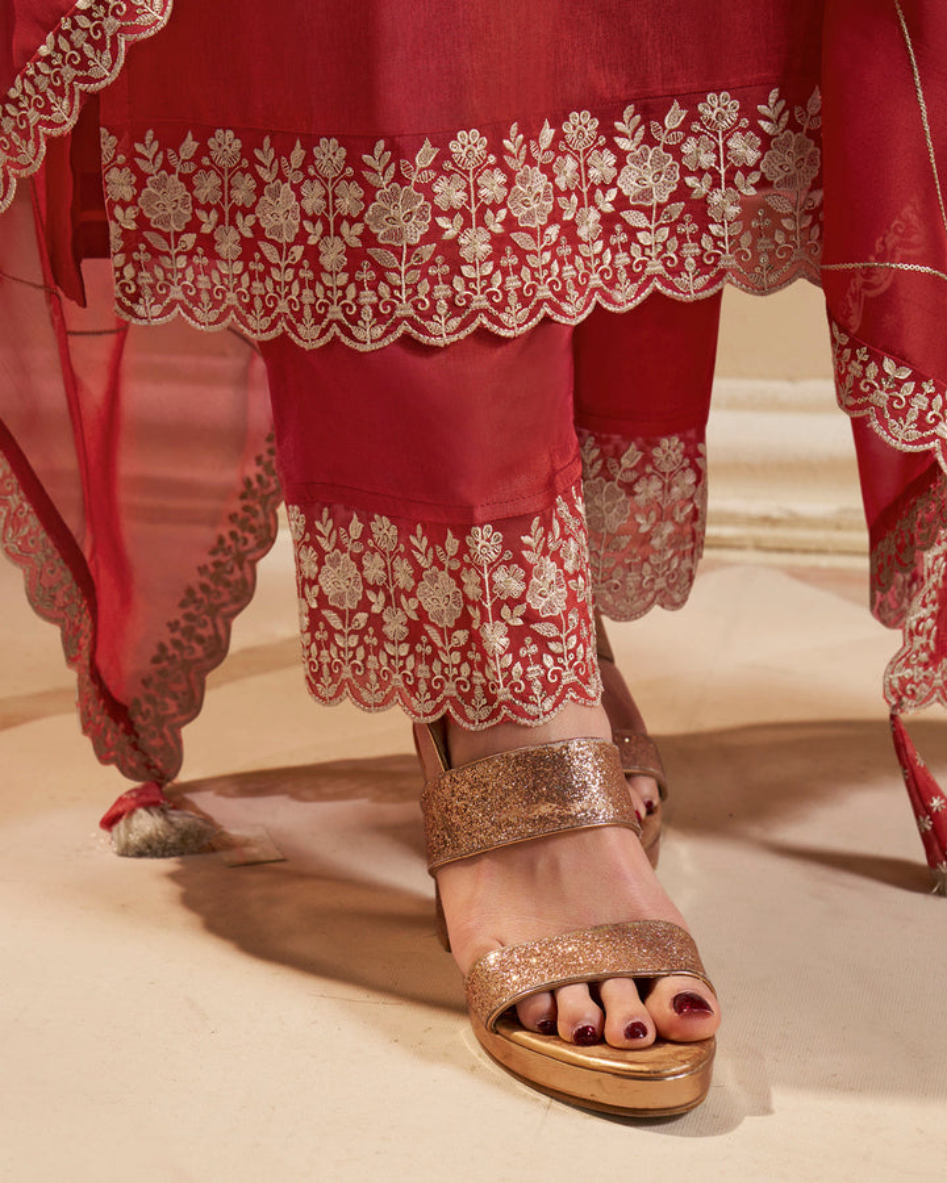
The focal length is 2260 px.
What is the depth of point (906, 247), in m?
0.999
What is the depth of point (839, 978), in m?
1.053
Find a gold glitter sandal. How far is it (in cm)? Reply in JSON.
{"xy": [570, 956], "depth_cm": 98.1}
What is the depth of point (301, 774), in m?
1.335
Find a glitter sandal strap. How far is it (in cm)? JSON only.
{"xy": [580, 962], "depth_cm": 97.9}
